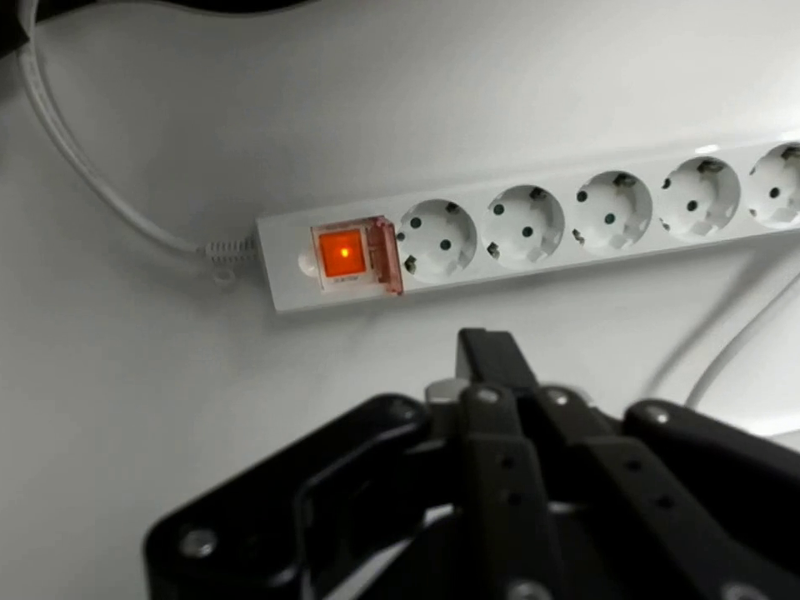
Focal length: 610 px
**Question:** If the wrist camera were rolled a full turn about its viewing axis before the shot, which side of the white power strip would the red-orange switch appear on, left or right?
**Answer:** left

**Question:** If a short strip of tape had to go all the way around its width, which is it less likely to reach around, the white power strip or the red-orange switch?
**Answer:** the white power strip

**Question:** If the red-orange switch were pushed toward the left edge of the photo, would it get horizontally farther from the white power strip?
**Answer:** yes

**Question:** Scanned at equal distance, which of the white power strip or the red-orange switch would fill fewer pixels of a time-of-flight sensor's image?
**Answer:** the red-orange switch

